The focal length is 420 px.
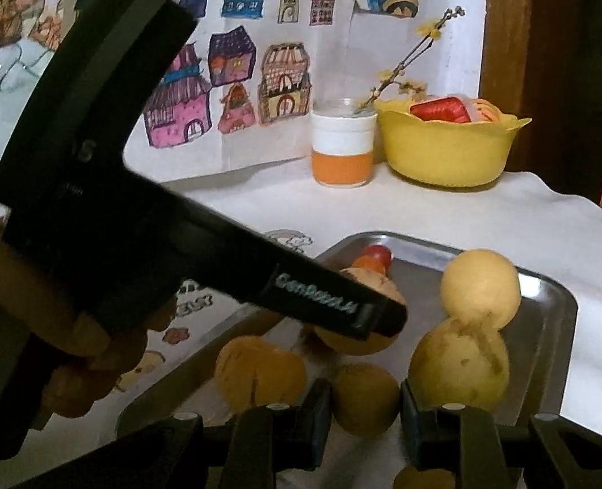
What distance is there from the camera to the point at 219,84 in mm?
447

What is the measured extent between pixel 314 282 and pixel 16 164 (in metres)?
0.098

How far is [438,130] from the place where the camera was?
0.465 meters

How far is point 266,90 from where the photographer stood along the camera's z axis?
1.604ft

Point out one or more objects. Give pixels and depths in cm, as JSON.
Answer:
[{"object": "small brownish-yellow fruit", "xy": [365, 404], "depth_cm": 12.8}, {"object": "tray", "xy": [559, 306], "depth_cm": 27.7}]

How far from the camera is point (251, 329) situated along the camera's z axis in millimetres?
272

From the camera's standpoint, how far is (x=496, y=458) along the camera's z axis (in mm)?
64

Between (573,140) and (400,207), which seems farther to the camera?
(573,140)

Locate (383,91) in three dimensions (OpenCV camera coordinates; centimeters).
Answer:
(9.9, -19.7, 50.9)

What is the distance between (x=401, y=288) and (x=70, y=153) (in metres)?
0.269

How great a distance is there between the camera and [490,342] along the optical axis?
0.184 metres

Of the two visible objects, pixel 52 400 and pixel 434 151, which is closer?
pixel 52 400

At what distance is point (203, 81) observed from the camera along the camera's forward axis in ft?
1.431

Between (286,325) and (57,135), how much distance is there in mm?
214

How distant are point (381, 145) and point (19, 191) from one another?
1.813 ft

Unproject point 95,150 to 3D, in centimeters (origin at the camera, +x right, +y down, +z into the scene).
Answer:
(-5.7, -2.7, 10.6)

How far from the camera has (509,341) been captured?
0.255 m

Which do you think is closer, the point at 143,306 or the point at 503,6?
the point at 143,306
